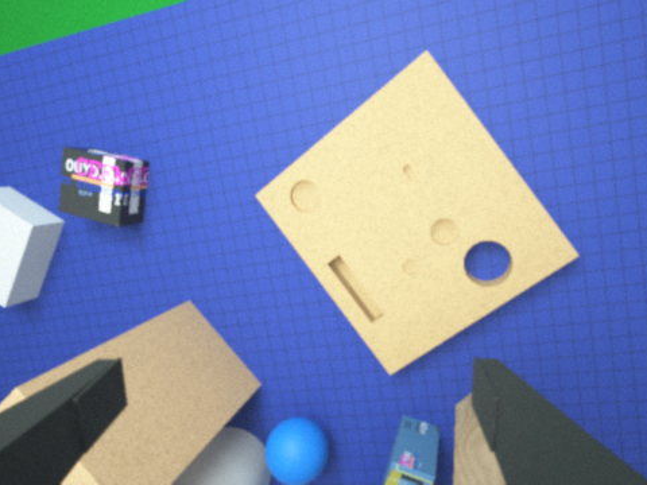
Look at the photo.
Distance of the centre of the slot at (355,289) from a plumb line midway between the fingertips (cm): 7.2 cm
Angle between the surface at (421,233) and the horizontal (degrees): 0 deg
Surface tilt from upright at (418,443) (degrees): 0 deg
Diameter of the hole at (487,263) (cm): 3.8 cm
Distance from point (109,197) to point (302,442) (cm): 27.3 cm
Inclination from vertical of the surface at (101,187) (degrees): 90 deg
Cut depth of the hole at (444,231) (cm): 0.6 cm
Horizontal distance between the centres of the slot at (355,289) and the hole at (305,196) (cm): 8.9 cm
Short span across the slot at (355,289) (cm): 1.4 cm
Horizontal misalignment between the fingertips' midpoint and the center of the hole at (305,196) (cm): 9.4 cm
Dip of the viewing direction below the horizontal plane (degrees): 70 deg
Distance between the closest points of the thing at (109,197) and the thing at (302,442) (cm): 22.8 cm
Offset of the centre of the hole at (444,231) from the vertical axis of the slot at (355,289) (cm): 8.9 cm
